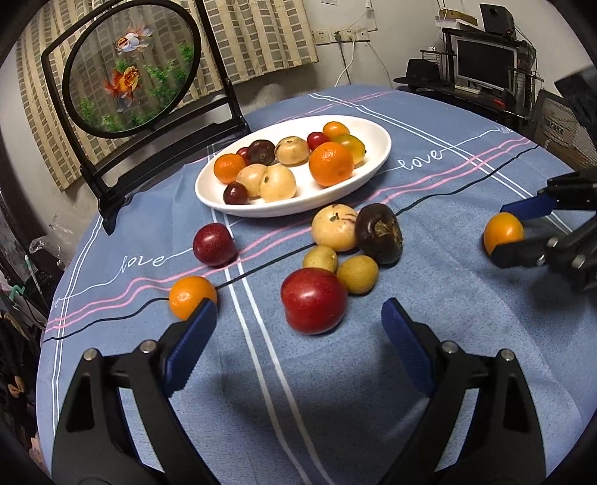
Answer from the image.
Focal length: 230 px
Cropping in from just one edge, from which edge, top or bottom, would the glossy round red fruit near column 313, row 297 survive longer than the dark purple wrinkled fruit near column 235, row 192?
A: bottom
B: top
B
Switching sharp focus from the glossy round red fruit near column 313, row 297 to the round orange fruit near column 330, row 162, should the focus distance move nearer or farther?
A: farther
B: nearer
A
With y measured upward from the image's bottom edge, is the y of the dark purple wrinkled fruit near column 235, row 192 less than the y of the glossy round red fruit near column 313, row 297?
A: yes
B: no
B
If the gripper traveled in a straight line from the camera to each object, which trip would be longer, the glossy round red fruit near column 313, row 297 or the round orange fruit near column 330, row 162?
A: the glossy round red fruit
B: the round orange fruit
B
